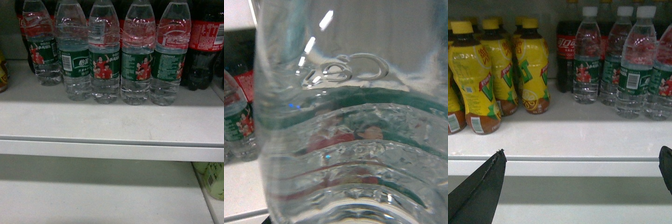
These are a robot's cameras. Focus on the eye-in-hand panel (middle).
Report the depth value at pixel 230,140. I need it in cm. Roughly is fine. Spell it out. Thirty-five centimetres.
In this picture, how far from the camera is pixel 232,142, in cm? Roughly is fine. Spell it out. Thirty-five centimetres.
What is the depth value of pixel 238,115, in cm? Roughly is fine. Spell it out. Thirty-four centimetres.
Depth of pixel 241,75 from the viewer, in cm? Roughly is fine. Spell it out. Thirty-six centimetres.
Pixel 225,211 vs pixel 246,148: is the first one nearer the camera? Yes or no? Yes.
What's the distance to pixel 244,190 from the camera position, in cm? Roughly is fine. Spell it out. Thirty-four centimetres.
